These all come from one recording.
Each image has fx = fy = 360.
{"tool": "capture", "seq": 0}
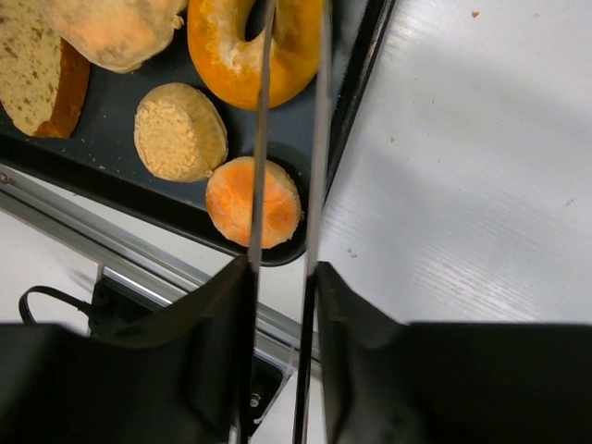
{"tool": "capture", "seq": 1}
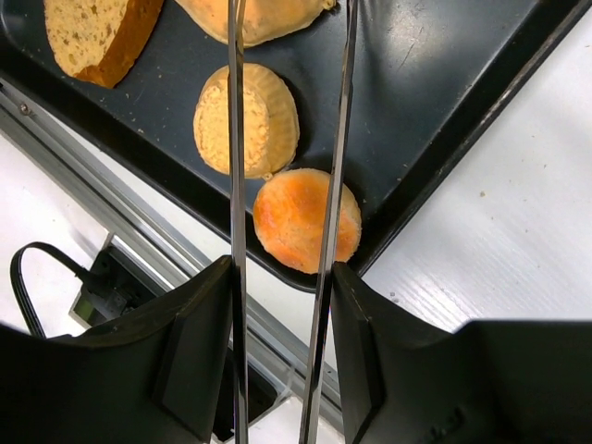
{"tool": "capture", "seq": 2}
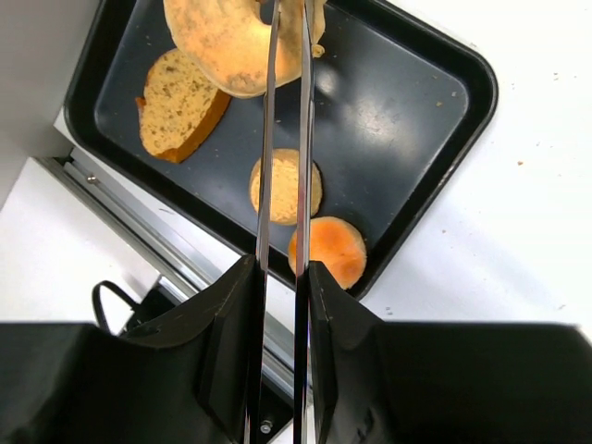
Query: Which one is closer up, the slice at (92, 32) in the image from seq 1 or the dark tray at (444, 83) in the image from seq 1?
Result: dark tray
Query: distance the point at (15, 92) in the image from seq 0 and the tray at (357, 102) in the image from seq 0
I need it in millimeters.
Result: 253
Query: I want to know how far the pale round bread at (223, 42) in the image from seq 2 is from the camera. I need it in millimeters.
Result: 210
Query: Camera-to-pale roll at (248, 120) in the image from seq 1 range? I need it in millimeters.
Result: 196
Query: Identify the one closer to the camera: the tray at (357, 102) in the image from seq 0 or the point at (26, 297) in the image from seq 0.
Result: tray at (357, 102) in the image from seq 0
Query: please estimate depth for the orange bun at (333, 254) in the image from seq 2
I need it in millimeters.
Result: 303
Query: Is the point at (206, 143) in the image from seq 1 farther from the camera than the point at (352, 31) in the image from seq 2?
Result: No
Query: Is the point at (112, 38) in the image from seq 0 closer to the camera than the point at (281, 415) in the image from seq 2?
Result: Yes
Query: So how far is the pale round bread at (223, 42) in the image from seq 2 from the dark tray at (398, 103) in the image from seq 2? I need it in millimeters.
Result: 159
